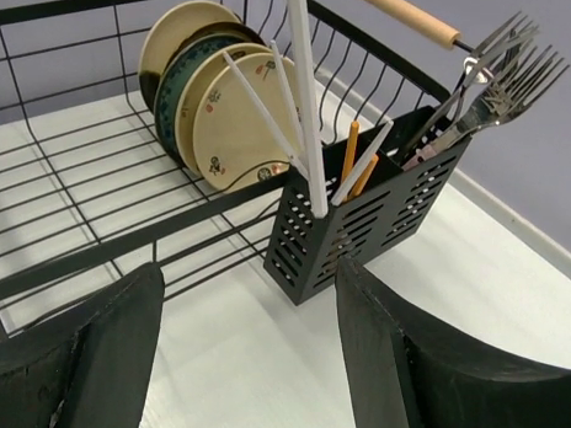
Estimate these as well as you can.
pixel (491,265) z distance from camera ... 51.9 cm.
pixel (373,408) distance from viewpoint ... 10.1 cm.
range to pixel (193,406) ... 36.8 cm.
distance from camera to pixel (532,341) ... 45.9 cm.
camera range to pixel (245,341) ... 41.4 cm.
pixel (415,170) camera range ... 35.4 cm.
Distance (pixel (193,406), pixel (245,341)) ... 6.9 cm.
lens-to-pixel (369,87) distance ... 69.5 cm.
